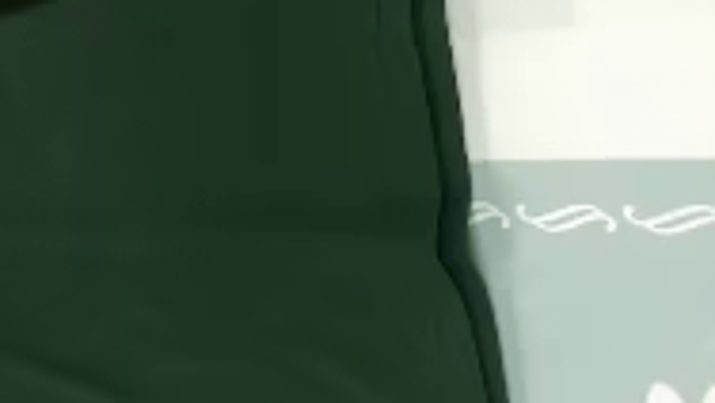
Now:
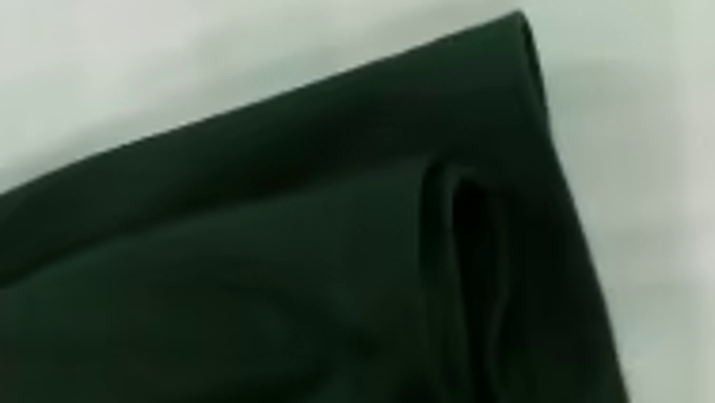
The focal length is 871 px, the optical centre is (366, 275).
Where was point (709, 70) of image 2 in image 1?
out of view
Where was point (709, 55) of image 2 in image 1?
out of view
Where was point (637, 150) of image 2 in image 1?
out of view
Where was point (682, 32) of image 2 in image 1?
out of view
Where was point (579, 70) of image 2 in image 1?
out of view
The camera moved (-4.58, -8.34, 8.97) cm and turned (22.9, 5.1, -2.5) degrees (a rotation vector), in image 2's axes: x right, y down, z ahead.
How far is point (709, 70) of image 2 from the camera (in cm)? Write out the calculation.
Same point in image 1: out of view, so can't triangulate
Depth by eye ≈ 18.6 cm
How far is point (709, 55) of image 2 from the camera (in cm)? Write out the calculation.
Same point in image 1: out of view, so can't triangulate
Depth by eye ≈ 18.6 cm
